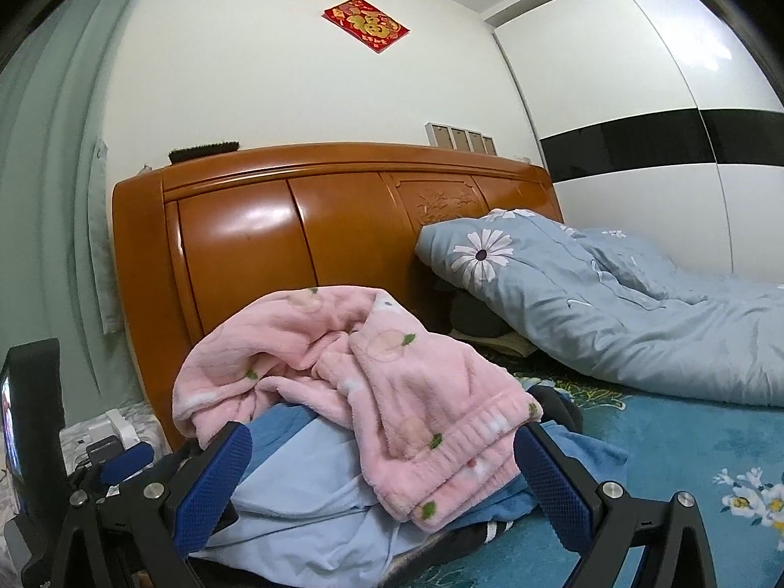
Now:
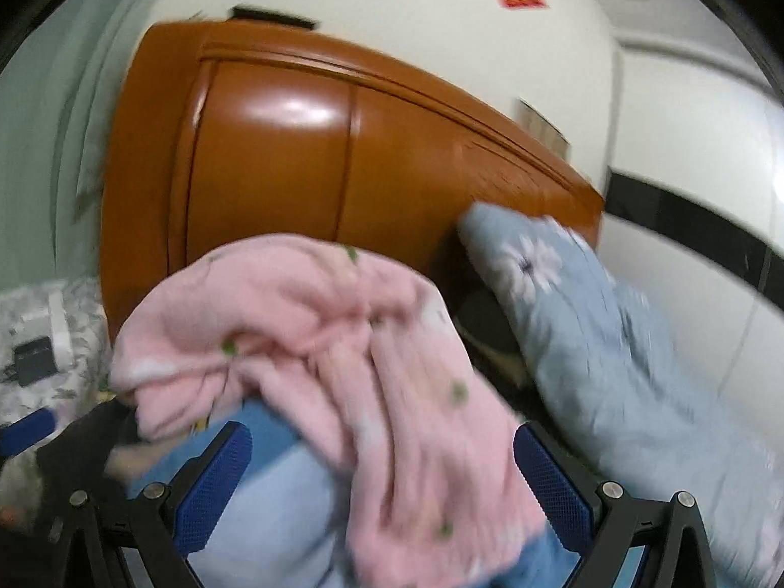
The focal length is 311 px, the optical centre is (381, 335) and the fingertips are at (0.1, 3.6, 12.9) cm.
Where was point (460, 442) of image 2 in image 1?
[414, 364]
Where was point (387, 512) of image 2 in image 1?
[385, 440]
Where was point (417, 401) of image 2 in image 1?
[378, 355]
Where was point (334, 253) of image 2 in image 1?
[301, 293]
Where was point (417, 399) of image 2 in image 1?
[378, 354]
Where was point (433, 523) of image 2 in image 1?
[423, 437]
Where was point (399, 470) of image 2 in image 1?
[380, 404]
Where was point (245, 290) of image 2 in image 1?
[247, 329]
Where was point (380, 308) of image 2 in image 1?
[349, 319]
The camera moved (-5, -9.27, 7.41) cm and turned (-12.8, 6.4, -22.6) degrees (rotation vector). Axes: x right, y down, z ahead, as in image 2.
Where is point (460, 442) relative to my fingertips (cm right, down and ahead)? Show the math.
Match in image 1: (414, 364)
Lens distortion: small
With the camera's turn undone = (414, 364) rotated by (12.8, -6.4, 22.6) degrees = (380, 300)
Parallax in y = 300 - 442 = -142 px
Pixels from centre = 300 - 335 = -35 px
Depth = (focal length * move down - pixels from centre * move ahead) / parallax = (311 * (-9.27) - (-35) * 7.41) / (-142) = (-2882.97 - (-259.35)) / (-142) = -2623.62 / (-142) = 18.5 cm
Right of the camera ~ 5.0 cm
Down from the camera ~ 6.8 cm
Offset = (right, down, depth) - fingertips = (5.0, 6.8, 18.5) - (0.1, 3.6, 12.9) = (4.9, 3.2, 5.6) cm
Is that point where the fingertips would close? no
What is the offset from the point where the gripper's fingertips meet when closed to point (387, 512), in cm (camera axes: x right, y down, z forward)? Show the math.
Match in image 1: (385, 440)
Lens distortion: too large to triangulate
Depth by eye ~ 17.4 cm
Right of the camera ~ 0.4 cm
Down from the camera ~ 11.2 cm
Offset = (right, down, depth) - fingertips = (0.4, 11.2, 17.4) - (0.1, 3.6, 12.9) = (0.3, 7.6, 4.5) cm
Is that point where the fingertips would close? no
